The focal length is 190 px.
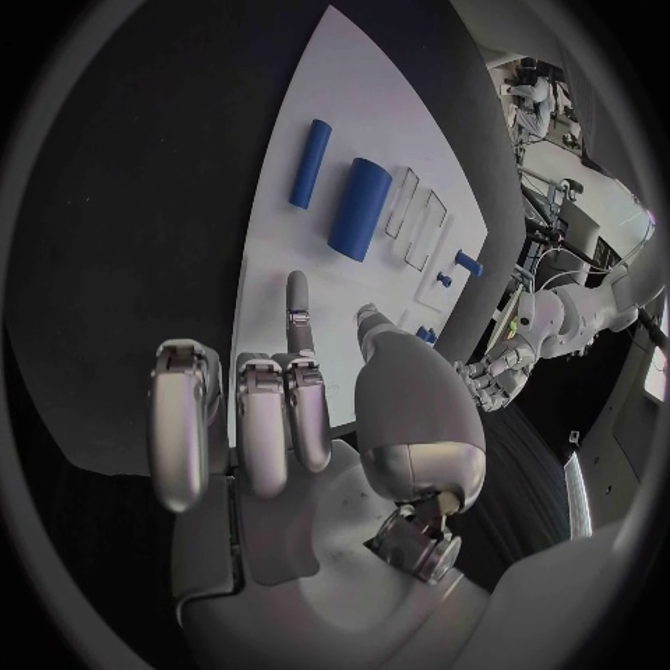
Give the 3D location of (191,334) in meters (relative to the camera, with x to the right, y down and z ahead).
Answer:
(-0.120, 0.000, 0.136)

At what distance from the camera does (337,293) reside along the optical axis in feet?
0.595

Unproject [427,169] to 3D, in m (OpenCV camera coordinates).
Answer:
(0.103, -0.141, 0.154)

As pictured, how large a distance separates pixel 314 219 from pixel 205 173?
0.085 meters

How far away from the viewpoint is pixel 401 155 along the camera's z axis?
0.137m

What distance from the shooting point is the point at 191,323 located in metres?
0.131

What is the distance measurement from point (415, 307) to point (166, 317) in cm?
29.2

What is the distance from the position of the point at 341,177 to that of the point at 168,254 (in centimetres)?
13.8

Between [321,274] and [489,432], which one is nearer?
[321,274]

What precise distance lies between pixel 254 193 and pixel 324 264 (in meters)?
0.075

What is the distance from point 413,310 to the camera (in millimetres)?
256

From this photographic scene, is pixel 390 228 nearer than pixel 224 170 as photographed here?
No

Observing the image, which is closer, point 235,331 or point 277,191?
point 277,191

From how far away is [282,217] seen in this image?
12.4 cm

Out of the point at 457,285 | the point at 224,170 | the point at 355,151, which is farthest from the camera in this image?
the point at 457,285

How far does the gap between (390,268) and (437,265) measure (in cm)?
9.0

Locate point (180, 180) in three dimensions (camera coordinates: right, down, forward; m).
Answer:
(-0.098, -0.080, 0.083)

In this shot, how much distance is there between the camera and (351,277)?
0.586 feet

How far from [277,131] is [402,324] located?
0.236 metres

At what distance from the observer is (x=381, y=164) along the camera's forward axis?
135 millimetres

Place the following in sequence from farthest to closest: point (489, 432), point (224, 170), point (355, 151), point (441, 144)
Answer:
point (489, 432) → point (441, 144) → point (355, 151) → point (224, 170)

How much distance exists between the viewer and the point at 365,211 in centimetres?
12.1

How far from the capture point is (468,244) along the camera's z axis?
0.249 metres
